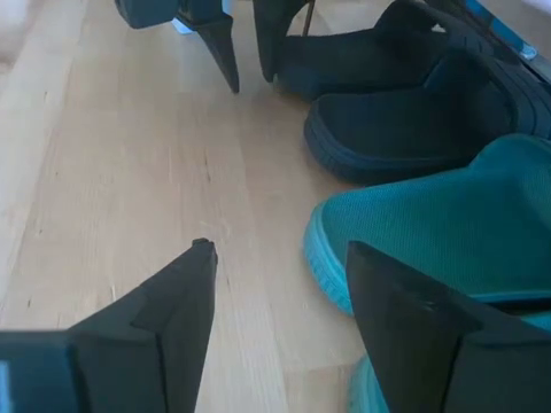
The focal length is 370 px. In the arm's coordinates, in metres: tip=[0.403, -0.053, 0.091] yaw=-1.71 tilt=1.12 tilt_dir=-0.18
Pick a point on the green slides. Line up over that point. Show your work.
Green slides: at (475, 218)
Spot straight below the gripper: (249, 378)
Offset right in the image ≈ 0.138 m
Offset up in the image ≈ 0.089 m
Image right, in the arm's axes = (cos(yaw), sin(yaw)) = (cos(-1.71), sin(-1.71)) = (-0.139, -0.990)
Image up, in the arm's axes = (-sin(yaw), cos(yaw)) = (0.990, -0.139)
Move = offset right × image right + offset up × image up = 0.138 × (-0.139, -0.990) + 0.089 × (0.990, -0.139) = (0.069, -0.149) m
New position = tip + move = (0.403, -0.053) + (0.069, -0.149) = (0.472, -0.202) m
Length of the move = √(0.069² + (-0.149)²) = 0.164 m
Lined up before moving (within 0.02 m)? 0.164 ≥ 0.02, so no
